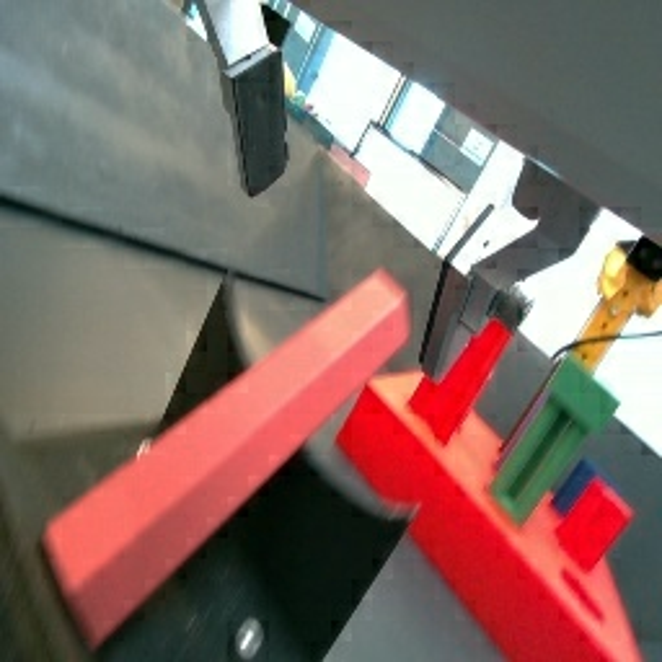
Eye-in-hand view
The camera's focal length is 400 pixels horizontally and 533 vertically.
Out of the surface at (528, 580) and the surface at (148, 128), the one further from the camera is the surface at (148, 128).
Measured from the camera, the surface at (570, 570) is 12.3 inches away.
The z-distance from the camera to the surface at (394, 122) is 188.2 inches.
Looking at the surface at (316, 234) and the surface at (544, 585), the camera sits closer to the surface at (544, 585).
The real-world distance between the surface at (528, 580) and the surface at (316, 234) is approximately 18.5 inches.
